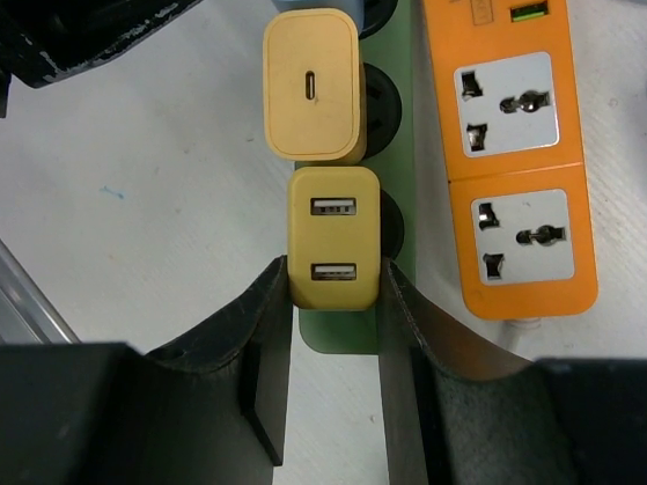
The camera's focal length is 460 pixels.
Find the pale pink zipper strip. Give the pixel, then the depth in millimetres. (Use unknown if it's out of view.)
unknown
Is an orange power strip in the frame?
Yes
So how long's the yellow two-port USB charger? A rough figure will do. Answer in a sentence. (Use unknown if it's out of view.)
Lengthwise, the yellow two-port USB charger comes in at around 41 millimeters.
Guess how far the tan charger at (313,86) is from the lens. A rough figure will do. Answer in a sentence. (Use unknown if it's out of view.)
The depth of the tan charger at (313,86) is 129 millimeters.
